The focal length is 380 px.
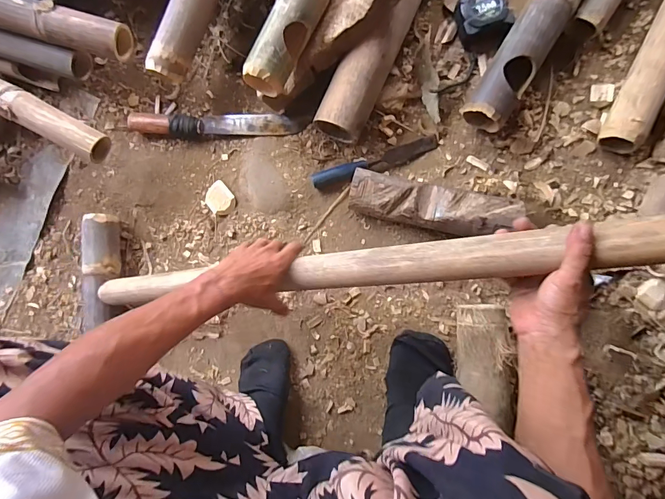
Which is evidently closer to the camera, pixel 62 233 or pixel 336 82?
pixel 336 82

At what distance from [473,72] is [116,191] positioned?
692 millimetres

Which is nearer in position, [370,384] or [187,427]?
[187,427]

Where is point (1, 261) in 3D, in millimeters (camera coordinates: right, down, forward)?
(-661, 23, 713)

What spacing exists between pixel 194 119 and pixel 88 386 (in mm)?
525

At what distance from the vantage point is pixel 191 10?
0.610 meters

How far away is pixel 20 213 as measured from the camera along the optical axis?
0.726 m

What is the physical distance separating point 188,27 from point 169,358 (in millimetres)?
581

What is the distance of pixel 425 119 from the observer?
0.673 m

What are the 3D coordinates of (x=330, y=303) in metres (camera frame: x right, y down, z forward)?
(-0.005, 0.096, 0.670)

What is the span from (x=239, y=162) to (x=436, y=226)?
1.230 ft

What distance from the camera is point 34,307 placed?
71.8 cm

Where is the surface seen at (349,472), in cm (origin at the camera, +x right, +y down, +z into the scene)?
(1.1, 15.0, 25.6)

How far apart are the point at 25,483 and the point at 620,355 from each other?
768 mm

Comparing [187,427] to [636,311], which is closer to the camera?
[187,427]

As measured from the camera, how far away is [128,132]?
718 mm

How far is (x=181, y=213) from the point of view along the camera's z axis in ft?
2.328

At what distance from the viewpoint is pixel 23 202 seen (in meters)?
0.723

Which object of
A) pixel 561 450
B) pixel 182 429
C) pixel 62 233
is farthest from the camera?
pixel 62 233

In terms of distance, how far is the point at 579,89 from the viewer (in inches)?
25.50

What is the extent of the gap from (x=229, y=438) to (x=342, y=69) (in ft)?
1.879

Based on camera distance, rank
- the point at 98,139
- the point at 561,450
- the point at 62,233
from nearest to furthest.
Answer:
1. the point at 561,450
2. the point at 98,139
3. the point at 62,233

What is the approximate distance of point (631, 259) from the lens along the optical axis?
37.8 centimetres
